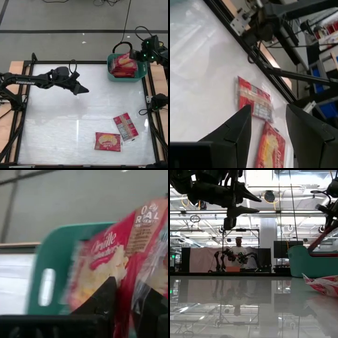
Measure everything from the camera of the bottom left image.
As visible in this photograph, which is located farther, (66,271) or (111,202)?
(111,202)

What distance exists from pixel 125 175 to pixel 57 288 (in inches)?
52.70

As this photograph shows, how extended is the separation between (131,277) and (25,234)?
6.091 feet

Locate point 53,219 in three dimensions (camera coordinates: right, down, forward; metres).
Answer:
(-0.298, -0.350, 1.640)

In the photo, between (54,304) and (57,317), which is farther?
(54,304)

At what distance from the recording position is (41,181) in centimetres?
188.3

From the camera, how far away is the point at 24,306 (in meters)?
0.413

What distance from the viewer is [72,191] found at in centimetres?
159.9

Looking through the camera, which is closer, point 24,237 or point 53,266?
point 53,266

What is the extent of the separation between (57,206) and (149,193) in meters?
0.908

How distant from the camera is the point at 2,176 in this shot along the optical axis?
2.324 meters

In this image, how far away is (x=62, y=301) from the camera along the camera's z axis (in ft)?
0.919

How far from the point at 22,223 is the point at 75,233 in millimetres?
1792

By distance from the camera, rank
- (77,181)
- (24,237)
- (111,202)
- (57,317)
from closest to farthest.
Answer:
(57,317) < (111,202) < (77,181) < (24,237)

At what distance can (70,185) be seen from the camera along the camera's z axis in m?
1.633

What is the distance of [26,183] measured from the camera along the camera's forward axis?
2019 millimetres

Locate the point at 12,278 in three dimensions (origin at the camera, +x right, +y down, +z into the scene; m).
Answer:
(-0.195, 0.066, 0.460)

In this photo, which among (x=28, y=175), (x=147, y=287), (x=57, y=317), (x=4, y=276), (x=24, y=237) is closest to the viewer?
(x=57, y=317)

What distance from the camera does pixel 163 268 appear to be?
0.184 m

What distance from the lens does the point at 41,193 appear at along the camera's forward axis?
72.16 inches

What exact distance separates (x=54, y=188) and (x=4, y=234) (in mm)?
818

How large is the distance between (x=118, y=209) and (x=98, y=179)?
1.284 feet

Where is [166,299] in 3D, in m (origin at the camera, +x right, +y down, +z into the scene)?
(0.037, 0.020, 0.066)
